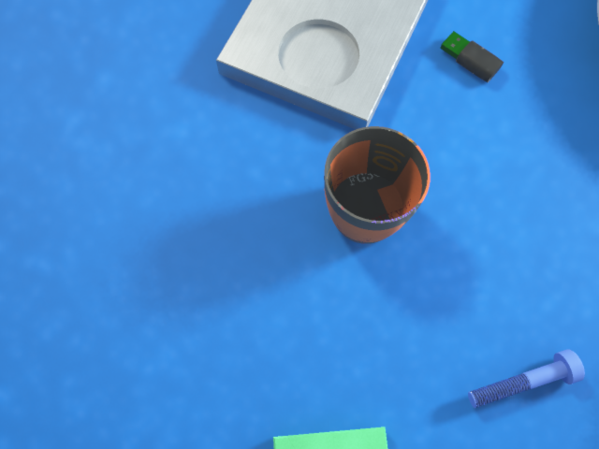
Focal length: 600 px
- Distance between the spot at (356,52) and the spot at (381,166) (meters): 0.075 metres
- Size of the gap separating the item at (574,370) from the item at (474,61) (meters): 0.151 metres
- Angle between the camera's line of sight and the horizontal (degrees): 71°
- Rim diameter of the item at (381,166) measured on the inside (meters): 0.045 metres
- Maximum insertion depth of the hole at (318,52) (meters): 0.004 metres
